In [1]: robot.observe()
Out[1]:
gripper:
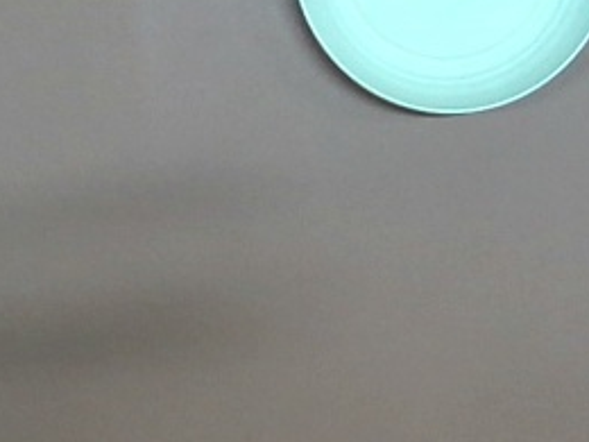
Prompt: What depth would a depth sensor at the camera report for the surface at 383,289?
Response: 658 mm

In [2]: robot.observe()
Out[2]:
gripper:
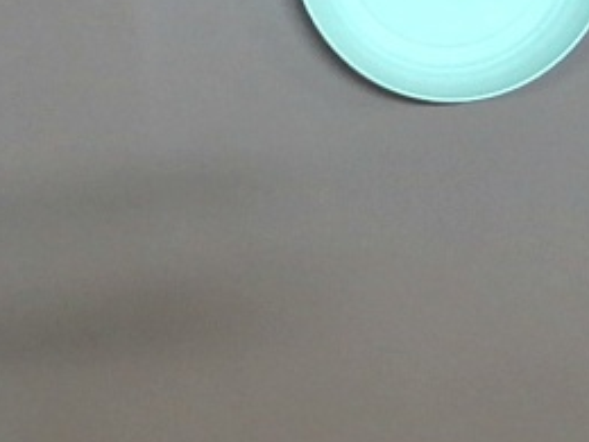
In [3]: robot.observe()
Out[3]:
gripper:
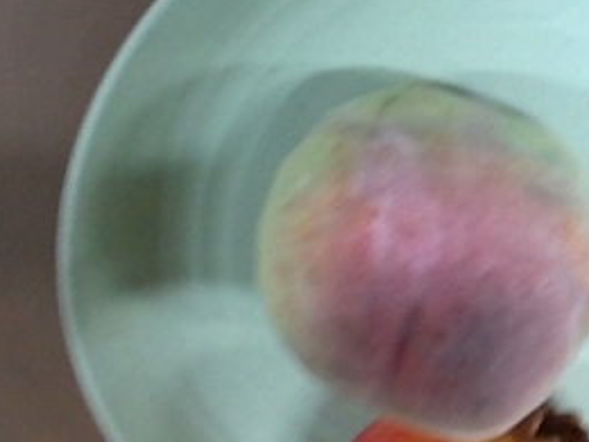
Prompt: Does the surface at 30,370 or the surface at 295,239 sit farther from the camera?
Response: The surface at 30,370

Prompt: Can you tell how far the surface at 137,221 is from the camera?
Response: 228 mm

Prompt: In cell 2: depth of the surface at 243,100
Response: 628 mm

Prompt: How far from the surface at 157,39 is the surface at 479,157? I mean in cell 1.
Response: 248 mm

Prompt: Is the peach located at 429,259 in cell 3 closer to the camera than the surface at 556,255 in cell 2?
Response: Yep

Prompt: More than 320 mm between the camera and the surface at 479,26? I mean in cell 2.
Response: Yep

